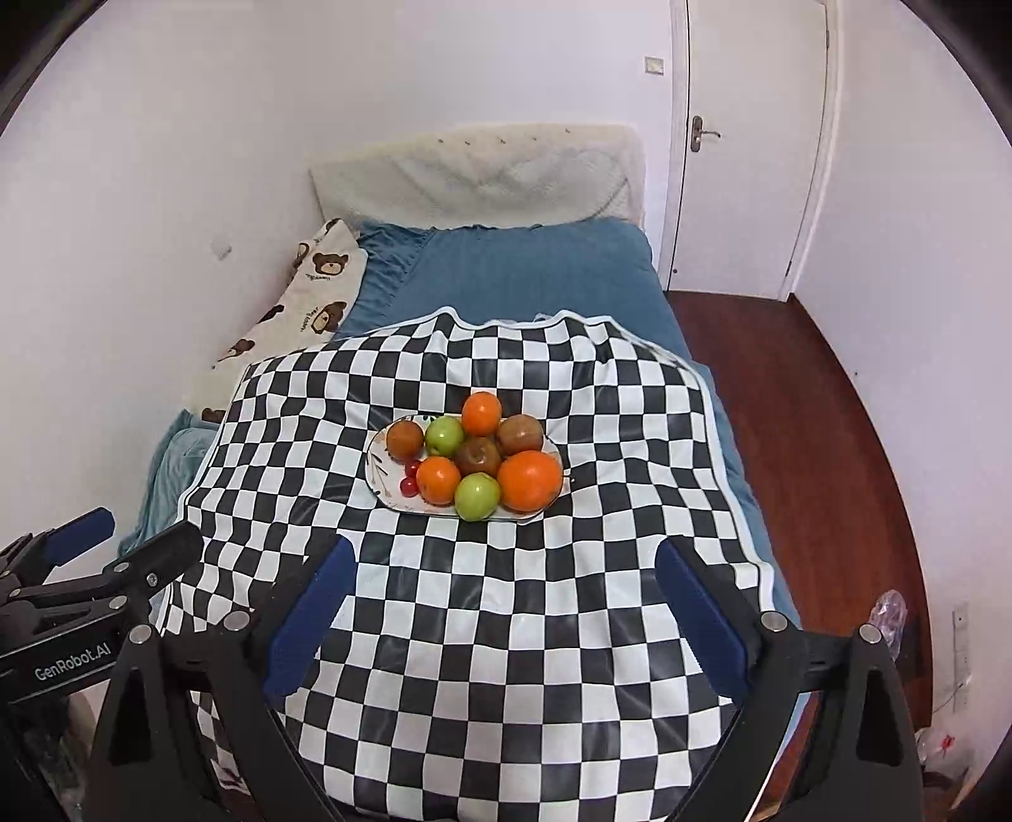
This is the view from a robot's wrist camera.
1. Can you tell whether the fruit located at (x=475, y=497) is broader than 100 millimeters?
no
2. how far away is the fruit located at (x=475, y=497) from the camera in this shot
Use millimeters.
459 millimeters
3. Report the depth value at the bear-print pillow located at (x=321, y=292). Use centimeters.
129.8 centimeters
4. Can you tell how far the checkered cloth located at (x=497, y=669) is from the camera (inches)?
13.9 inches
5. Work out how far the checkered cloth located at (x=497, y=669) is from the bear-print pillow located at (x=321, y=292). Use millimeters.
1394 millimeters
